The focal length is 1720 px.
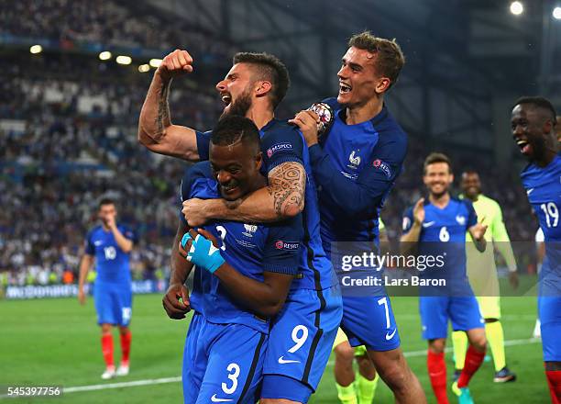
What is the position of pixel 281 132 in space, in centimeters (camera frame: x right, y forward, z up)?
(1, 887, 36)

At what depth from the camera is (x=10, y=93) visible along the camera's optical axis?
74.9 m

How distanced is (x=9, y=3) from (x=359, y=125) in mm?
69073

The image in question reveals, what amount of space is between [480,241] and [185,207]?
9165mm

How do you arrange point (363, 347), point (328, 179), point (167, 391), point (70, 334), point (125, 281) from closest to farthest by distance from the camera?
point (328, 179) → point (363, 347) → point (167, 391) → point (125, 281) → point (70, 334)

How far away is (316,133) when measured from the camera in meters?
9.63

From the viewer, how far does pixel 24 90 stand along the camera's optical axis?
76562 mm

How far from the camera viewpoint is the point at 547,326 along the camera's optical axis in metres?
12.1

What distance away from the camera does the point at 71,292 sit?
58406mm

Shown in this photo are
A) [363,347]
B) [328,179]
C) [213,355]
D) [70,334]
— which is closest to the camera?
[213,355]

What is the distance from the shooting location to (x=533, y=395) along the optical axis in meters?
19.2

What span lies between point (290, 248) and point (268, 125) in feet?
3.29

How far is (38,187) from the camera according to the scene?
68125 mm

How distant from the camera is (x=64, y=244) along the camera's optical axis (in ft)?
205

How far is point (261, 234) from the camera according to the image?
8422mm

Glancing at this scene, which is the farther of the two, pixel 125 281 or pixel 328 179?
pixel 125 281

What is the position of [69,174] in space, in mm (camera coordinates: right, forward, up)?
(-8679, 70500, 1111)

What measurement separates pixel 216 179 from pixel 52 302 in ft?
145

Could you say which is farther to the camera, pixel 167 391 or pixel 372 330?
pixel 167 391

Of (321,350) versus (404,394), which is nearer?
(321,350)

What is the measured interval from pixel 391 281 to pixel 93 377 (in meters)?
4.45

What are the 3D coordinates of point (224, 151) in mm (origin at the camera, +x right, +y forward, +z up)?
(-263, 8016, 238)

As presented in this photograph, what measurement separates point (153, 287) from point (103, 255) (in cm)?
3782
